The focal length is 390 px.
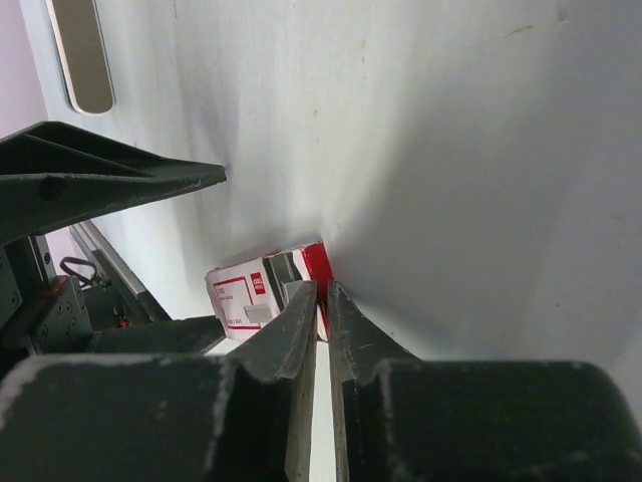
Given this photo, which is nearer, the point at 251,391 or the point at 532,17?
the point at 251,391

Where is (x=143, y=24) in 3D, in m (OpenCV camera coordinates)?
(-0.106, -0.128, 0.227)

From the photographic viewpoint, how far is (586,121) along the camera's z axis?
0.076m

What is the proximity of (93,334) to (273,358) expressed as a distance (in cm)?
17.4

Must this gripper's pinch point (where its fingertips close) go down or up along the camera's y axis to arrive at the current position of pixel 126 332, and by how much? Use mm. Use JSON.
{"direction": "down", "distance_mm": 31}

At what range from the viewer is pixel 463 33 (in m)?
0.090

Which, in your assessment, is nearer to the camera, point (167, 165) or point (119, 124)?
point (167, 165)

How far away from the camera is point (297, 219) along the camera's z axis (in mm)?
161

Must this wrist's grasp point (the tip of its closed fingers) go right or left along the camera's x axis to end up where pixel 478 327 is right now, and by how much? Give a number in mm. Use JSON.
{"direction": "right", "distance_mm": 44}

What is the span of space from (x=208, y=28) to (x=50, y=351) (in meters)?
0.156

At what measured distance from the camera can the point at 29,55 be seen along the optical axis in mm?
549

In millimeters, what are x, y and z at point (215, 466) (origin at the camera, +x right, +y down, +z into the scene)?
(-10, 20, 35)

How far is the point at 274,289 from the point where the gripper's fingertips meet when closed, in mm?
26

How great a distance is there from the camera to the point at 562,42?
76 mm

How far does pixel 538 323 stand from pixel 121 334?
200mm

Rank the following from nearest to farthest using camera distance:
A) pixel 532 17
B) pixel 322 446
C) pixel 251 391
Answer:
pixel 251 391
pixel 532 17
pixel 322 446

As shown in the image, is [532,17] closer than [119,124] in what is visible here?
Yes

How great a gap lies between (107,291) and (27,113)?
33.4 cm

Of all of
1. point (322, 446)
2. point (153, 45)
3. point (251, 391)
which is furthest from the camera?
point (153, 45)

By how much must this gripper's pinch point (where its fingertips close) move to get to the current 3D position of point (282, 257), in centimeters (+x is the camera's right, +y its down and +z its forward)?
(-1.6, -1.1, 0.7)

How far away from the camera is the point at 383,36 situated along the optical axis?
0.107 m

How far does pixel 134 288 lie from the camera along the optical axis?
1.353ft

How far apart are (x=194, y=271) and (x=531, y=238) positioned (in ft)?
0.757

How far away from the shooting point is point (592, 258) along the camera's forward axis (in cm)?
8.2

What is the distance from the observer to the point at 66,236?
673 millimetres

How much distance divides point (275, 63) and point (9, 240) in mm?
106

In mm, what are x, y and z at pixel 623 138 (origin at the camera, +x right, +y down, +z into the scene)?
(56, -20, 73)
